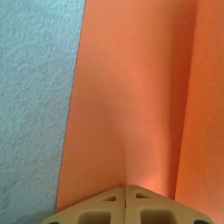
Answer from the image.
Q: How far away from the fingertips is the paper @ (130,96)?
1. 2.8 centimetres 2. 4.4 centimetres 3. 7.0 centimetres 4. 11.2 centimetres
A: 2
